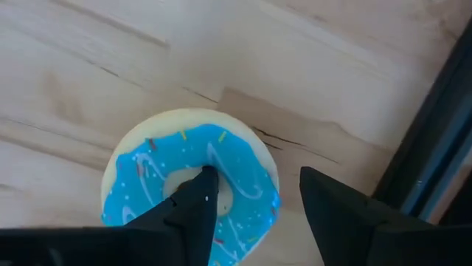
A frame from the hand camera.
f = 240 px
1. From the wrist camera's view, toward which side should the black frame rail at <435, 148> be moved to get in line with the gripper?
left
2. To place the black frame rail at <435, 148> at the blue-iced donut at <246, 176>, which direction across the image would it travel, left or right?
left
